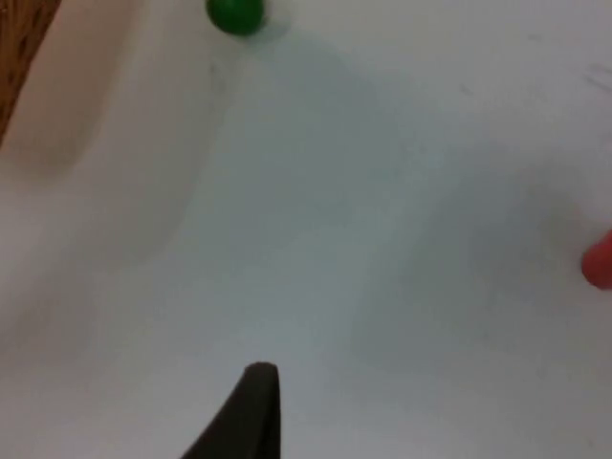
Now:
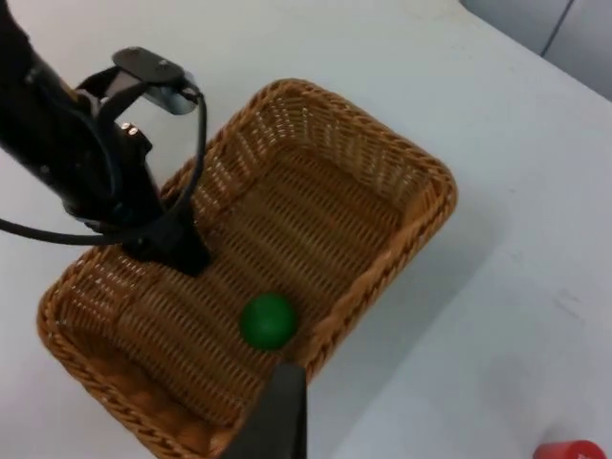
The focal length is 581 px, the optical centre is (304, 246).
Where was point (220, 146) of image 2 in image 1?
out of view
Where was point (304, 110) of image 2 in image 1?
out of view
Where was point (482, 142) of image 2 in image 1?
out of view
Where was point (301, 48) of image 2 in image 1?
out of view
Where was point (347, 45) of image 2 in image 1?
out of view
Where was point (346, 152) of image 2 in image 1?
out of view
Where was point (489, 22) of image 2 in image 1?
out of view
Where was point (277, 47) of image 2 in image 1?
out of view
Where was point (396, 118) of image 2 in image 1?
out of view
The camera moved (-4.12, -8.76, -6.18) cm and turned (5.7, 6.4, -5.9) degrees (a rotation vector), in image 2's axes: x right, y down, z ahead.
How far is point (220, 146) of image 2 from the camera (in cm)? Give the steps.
Same point in image 1: out of view, so can't triangulate
Estimated depth ≈ 49.3 cm
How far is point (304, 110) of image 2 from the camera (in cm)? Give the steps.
Same point in image 1: out of view, so can't triangulate
Estimated depth ≈ 52.3 cm
